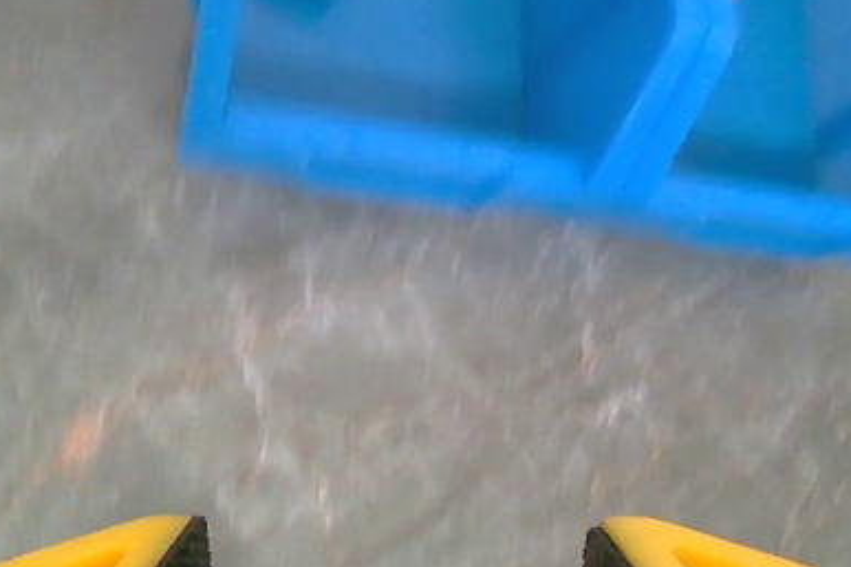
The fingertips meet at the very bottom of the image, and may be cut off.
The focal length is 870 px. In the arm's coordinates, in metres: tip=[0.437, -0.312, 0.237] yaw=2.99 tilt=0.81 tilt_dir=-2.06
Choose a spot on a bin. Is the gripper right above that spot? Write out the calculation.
Bin: at (618, 146)
Where the gripper would land: (192, 522)
Gap right in the picture ≈ 0.125 m
Gap up in the picture ≈ 0.119 m
Picture right, in the arm's axes = (cos(yaw), sin(yaw)) = (cos(2.99), sin(2.99)) = (-0.989, 0.151)
Picture up, in the arm's axes = (-sin(yaw), cos(yaw)) = (-0.151, -0.989)
Move = gap right · picture right + gap up · picture up = 0.125 · (-0.989, 0.151) + 0.119 · (-0.151, -0.989) = (-0.142, -0.099) m
Target = tip + move = (0.437, -0.312) + (-0.142, -0.099) = (0.295, -0.411) m
Length of the move = √((-0.142)² + (-0.099)²) = 0.173 m
Lined up (within 0.02 m)? 0.173 ≥ 0.02, so no
